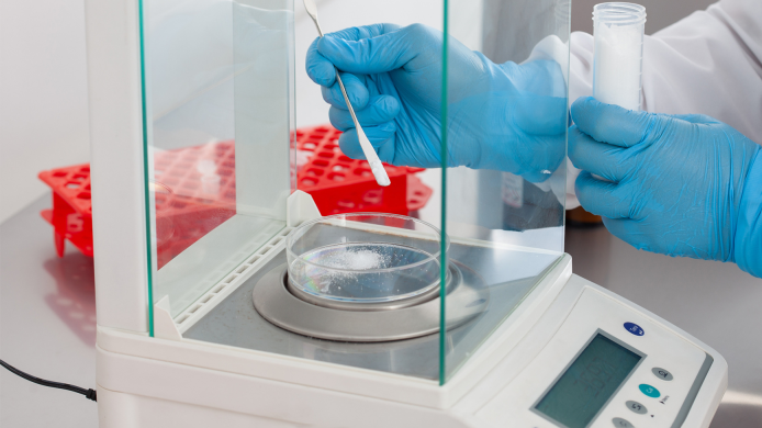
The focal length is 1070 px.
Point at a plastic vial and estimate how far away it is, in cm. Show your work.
Pixel: (618, 53)
Edges: (618, 2), (618, 104)
Apparent size = 104 - 2 = 102 px
Real size ≈ 6.2 cm
Distance from the camera = focal length · real size / apparent size = 1070 · 6.2 / 102 = 65.0 cm
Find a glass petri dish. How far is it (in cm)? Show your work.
Pixel: (365, 258)
Edges: (287, 258), (438, 257)
Apparent size = √((438 - 287)² + (258 - 257)²) = 151 px
Real size ≈ 9.2 cm
Distance from the camera = focal length · real size / apparent size = 1070 · 9.2 / 151 = 65.2 cm
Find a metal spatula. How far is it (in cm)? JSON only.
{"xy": [348, 104], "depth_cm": 67.1}
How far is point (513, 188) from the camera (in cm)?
62.7
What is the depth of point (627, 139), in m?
0.681
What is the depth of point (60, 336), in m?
0.802
